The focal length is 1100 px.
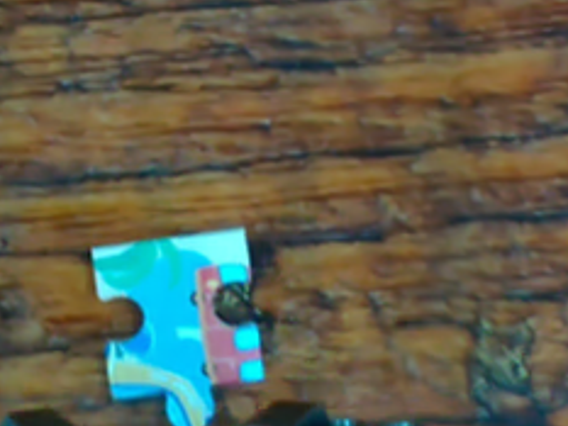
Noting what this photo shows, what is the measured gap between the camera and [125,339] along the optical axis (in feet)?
0.967

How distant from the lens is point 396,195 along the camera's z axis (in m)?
0.300

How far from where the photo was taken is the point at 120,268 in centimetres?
29.1

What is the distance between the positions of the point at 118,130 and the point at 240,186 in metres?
0.036

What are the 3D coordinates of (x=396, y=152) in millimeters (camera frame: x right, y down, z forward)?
(30, -16, 299)

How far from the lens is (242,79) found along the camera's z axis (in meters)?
0.291

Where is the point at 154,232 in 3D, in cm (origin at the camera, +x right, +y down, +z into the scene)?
(-3.4, 0.5, 29.3)

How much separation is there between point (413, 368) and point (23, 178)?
11.7 centimetres

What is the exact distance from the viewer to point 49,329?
293mm

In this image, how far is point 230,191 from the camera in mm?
294

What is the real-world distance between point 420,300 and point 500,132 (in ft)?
0.164

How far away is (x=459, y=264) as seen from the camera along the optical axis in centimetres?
30.4

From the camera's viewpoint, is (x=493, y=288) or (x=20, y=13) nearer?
(x=20, y=13)

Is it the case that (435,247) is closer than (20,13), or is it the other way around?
(20,13)

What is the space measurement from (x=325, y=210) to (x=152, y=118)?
0.173ft

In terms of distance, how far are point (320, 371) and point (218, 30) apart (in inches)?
3.77

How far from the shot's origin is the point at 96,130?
0.945 ft

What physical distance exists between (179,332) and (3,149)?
0.222 feet

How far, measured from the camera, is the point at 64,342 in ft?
0.964

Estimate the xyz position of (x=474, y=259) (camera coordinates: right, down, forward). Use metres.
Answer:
(0.051, 0.012, 0.305)
